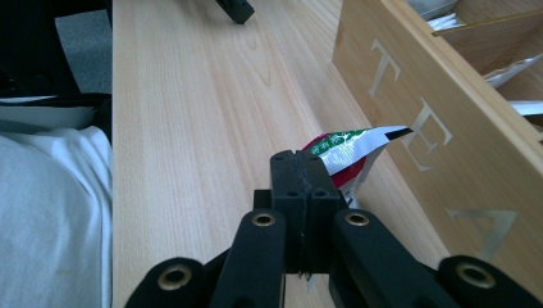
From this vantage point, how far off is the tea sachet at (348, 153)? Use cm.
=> 11.1
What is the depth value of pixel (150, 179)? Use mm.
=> 184
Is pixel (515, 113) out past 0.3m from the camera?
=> nope
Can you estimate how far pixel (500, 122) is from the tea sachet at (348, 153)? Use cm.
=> 6.0
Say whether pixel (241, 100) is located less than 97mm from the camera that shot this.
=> nope
